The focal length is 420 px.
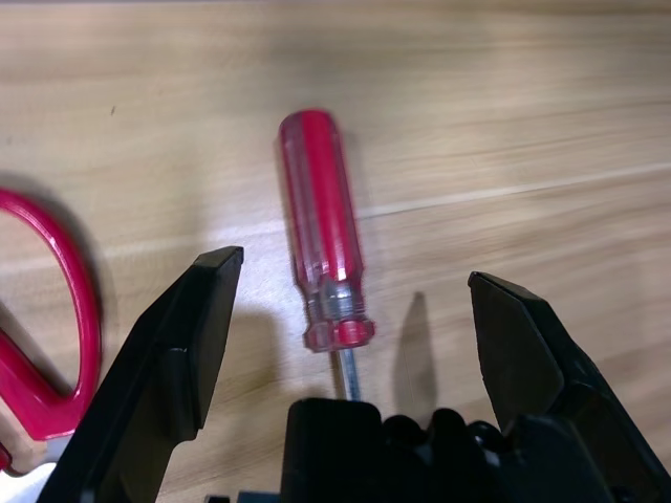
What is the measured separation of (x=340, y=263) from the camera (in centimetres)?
13.5

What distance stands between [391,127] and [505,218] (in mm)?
61

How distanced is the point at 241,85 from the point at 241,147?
0.028 m

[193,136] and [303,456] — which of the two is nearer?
[303,456]

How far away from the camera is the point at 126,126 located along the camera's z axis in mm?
160

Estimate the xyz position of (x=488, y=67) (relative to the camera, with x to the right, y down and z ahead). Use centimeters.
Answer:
(7.0, -8.5, 18.7)

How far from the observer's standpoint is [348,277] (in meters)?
0.135

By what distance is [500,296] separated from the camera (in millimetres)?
106

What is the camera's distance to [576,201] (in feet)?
0.582

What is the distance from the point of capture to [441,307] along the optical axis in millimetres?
160

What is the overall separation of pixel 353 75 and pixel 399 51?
25 mm

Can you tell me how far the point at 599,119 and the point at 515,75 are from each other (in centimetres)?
4.4

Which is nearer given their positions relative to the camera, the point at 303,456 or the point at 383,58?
the point at 303,456

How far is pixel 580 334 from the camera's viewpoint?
0.540 feet

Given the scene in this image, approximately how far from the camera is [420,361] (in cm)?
15.4

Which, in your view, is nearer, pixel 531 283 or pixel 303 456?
pixel 303 456

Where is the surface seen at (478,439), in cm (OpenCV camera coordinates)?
(2.2, 2.8, 6.1)

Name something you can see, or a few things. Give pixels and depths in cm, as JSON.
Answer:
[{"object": "screwdriver", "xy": [323, 236], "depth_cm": 13.6}]
